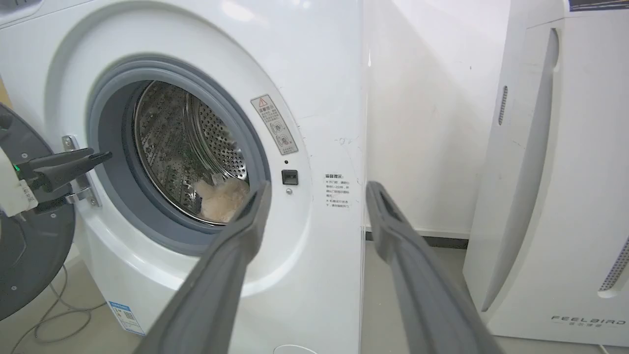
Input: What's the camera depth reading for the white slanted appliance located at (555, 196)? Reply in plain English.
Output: The white slanted appliance located at (555, 196) sits about 39.0 centimetres away.
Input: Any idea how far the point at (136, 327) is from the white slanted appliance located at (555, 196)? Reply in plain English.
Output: Straight line: 94.1 centimetres.
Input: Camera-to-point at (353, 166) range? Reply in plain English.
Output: Its depth is about 28.8 centimetres.
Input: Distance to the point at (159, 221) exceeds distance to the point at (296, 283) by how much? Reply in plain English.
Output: It's 9.2 centimetres farther away.
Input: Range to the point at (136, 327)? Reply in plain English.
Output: The camera is 58.7 centimetres from the point at (136, 327).
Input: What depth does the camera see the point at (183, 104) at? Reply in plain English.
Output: Looks like 48.2 centimetres.
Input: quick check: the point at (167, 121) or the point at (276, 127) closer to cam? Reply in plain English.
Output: The closer one is the point at (276, 127).
